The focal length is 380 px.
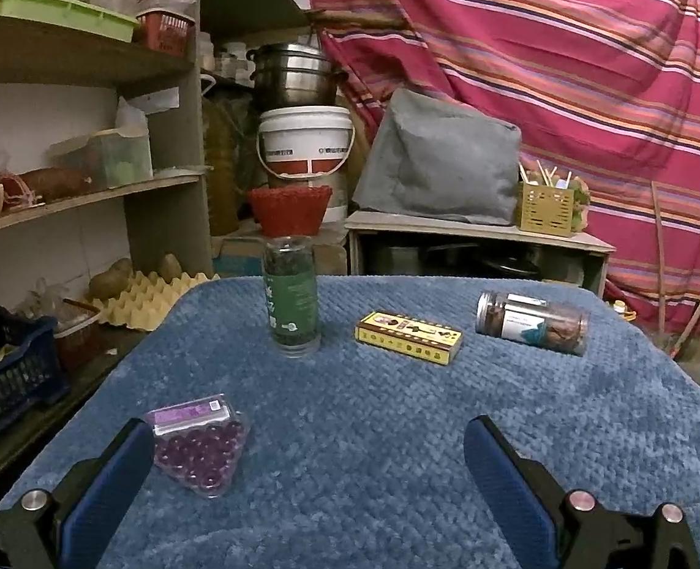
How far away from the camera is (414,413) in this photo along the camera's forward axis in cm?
32.5

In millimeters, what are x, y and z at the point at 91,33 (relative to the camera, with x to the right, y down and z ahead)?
(-407, -437, 415)

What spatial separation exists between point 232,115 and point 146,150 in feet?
1.67

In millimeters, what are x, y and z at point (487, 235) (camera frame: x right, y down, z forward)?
(351, -128, 916)

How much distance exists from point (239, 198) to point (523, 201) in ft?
2.79

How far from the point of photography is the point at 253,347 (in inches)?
16.98

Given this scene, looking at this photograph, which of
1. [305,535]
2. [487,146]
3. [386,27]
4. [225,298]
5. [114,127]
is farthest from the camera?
[386,27]

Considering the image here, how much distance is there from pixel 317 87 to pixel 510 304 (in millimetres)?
947

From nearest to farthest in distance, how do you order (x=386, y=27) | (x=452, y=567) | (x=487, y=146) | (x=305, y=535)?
(x=452, y=567)
(x=305, y=535)
(x=487, y=146)
(x=386, y=27)

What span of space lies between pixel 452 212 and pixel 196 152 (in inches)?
27.49

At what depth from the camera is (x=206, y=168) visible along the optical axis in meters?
0.83

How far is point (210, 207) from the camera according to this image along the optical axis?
975mm

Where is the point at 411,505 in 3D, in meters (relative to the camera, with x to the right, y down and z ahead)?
(0.045, 0.146, 0.221)

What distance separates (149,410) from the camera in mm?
308

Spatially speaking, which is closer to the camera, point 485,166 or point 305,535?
point 305,535

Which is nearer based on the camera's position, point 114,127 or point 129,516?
point 129,516

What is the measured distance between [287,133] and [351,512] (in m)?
1.07

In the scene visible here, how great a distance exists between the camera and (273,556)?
0.18m

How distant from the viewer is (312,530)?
201 millimetres

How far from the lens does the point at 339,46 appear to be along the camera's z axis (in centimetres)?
120.3

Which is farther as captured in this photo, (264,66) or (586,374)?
(264,66)

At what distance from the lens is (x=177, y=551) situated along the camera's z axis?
6.77 inches

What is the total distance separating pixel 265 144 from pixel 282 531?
1132 mm
